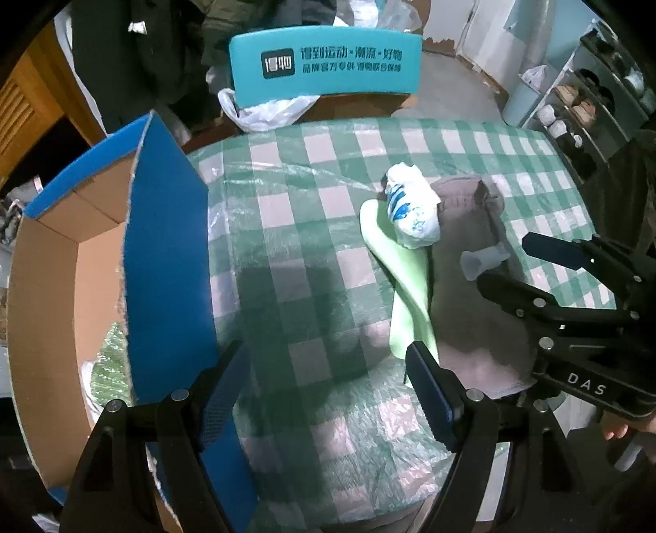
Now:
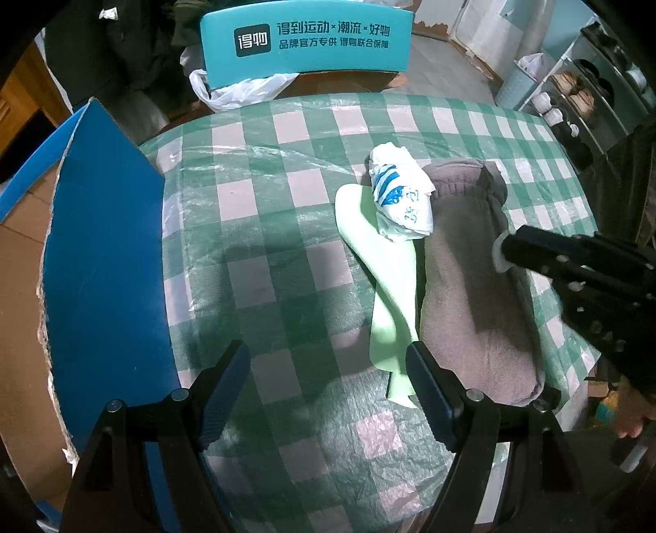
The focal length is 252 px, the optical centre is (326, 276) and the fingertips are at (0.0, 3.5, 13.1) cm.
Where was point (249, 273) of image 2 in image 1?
[288, 272]
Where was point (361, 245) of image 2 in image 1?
[382, 251]
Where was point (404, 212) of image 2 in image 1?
[411, 224]
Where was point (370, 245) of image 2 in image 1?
[389, 251]
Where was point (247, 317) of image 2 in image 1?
[286, 309]
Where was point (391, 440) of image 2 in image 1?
[409, 422]
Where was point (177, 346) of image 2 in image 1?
[221, 334]
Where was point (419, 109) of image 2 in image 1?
[430, 132]
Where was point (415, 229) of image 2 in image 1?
[423, 238]
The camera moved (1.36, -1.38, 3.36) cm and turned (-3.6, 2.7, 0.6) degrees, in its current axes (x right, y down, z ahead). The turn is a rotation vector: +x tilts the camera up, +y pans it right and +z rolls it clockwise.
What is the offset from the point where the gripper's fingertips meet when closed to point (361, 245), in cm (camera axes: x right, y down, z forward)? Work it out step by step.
In image 1: (382, 251)
Lens distortion: too large to triangulate
Depth by eye ≈ 18.8 cm
Right of the camera = (x - centre x) · depth / focal length = (361 - 326) · 18.8 / 252 = 2.6 cm
Down from the camera = (y - centre y) · depth / focal length = (245 - 276) · 18.8 / 252 = -2.3 cm
Offset = (right, down, depth) - fingertips = (2.6, -2.3, 18.8) - (0.0, 3.5, 13.1) = (2.6, -5.8, 5.7) cm
Between the fingers? no
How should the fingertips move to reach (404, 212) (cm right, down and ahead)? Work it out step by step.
In image 1: (411, 224)
Lens distortion: small
Corrected for the turn = (411, 224) rotated by (3.6, -2.7, -0.6) degrees = (399, 207)
Parallax in x = 399 - 404 = -5 px, too small to triangulate
Depth by eye ≈ 15.9 cm
Right of the camera ≈ 5.2 cm
Down from the camera ≈ -4.3 cm
Offset = (right, down, depth) - fingertips = (5.2, -4.3, 15.9) - (0.0, 3.5, 13.1) = (5.2, -7.8, 2.8) cm
Between the fingers? no
